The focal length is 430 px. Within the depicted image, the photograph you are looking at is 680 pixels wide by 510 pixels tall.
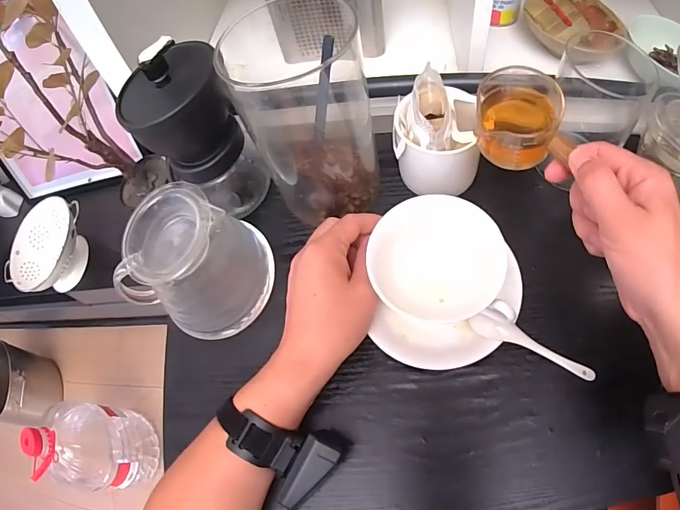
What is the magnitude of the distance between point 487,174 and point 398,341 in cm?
19.4

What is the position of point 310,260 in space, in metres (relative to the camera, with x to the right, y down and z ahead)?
(-0.023, 0.004, 0.338)

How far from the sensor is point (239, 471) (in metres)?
0.291

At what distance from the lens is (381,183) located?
0.434 metres

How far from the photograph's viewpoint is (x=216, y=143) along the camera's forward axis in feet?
1.204

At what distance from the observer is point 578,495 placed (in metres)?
0.284

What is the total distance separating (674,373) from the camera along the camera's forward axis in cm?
21.7

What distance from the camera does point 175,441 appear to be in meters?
0.374

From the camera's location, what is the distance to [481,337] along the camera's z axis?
34.4 centimetres

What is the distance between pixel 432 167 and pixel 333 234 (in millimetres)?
114

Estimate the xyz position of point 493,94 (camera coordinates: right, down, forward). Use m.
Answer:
(0.106, -0.118, 0.284)

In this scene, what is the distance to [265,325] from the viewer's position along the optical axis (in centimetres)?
39.3

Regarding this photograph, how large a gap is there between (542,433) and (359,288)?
0.197 m

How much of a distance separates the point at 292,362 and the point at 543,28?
1.422 feet

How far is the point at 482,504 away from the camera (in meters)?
0.299

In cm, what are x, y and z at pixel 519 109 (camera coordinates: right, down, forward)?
(13.7, -11.8, 30.8)
